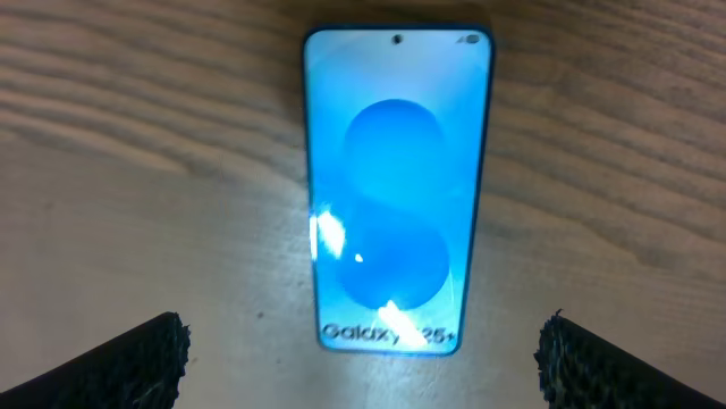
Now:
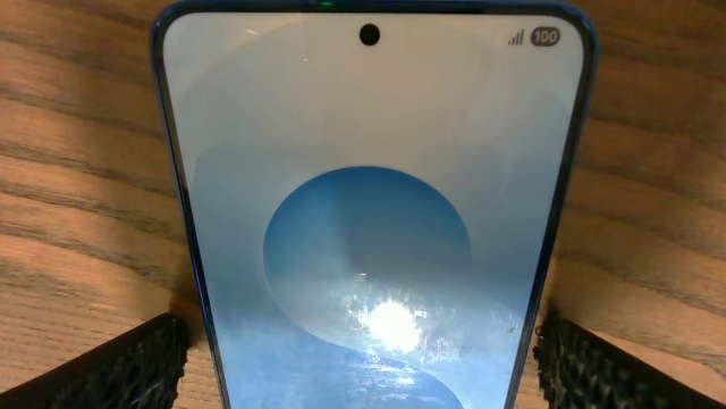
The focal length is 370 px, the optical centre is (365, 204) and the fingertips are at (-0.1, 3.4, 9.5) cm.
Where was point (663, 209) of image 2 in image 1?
[545, 127]
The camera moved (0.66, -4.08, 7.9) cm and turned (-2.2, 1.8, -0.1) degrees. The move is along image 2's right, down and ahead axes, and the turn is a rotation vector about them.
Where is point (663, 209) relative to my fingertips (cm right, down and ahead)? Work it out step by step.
Match in image 1: (545, 127)
Lens distortion: small
Corrected for the turn = (545, 127) rotated by (2.2, -1.8, 0.1) degrees = (532, 114)
Parallax in x = 532 - 663 = -131 px
Pixels from centre = 532 - 365 = 167 px
Depth = (focal length * move right - pixels from centre * move ahead) / parallax = (370 * 0.66 - 167 * 7.9) / (-131) = (244.2 - 1319.3) / (-131) = -1075.1 / (-131) = 8.2 cm
Right of the camera = (x - centre x) * depth / focal length = (663 - 365) * 8.2 / 370 = 6.6 cm
Down from the camera = (y - centre y) * depth / focal length = (209 - 204) * 8.2 / 370 = 0.1 cm
From the fingertips = (right, down, depth) - fingertips = (6.6, 0.1, 8.2) - (-0.1, 3.4, 9.5) = (6.7, -3.3, -1.3) cm
Is that point where the fingertips would close? no
